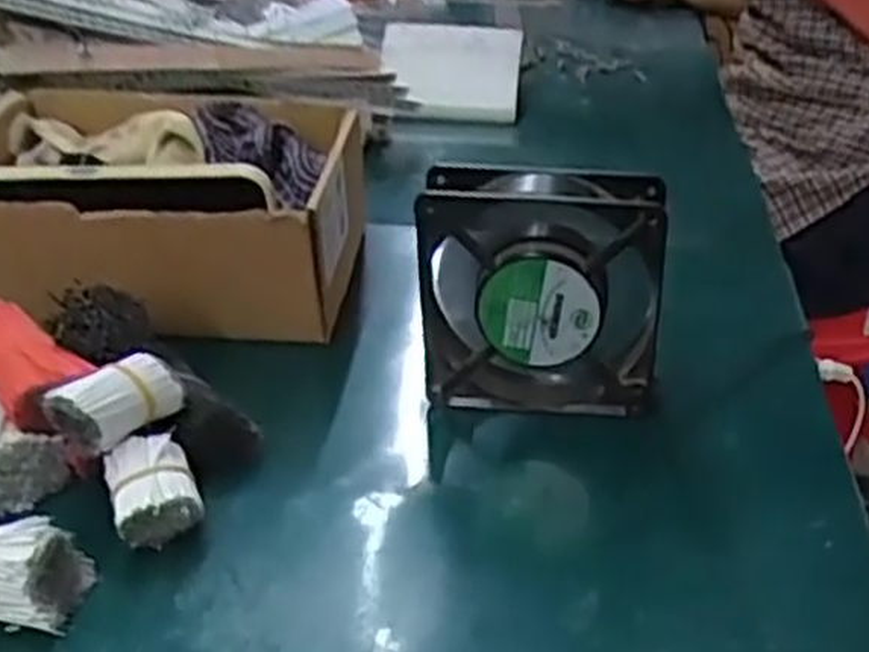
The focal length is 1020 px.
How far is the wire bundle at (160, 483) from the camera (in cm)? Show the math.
Edge pixels: (132, 436), (168, 542)
Actual size ≈ 4.9 cm
Size in the image = √((168 − 132)² + (542 − 436)²) = 112 px
Depth = focal length × actual size / size in the image = 1020 × 4.9 / 112 = 44.6 cm
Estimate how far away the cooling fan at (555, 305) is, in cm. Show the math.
Edge pixels: (418, 277), (663, 277)
Actual size ≈ 12.5 cm
Size in the image = 663 − 418 = 245 px
Depth = focal length × actual size / size in the image = 1020 × 12.5 / 245 = 52.0 cm
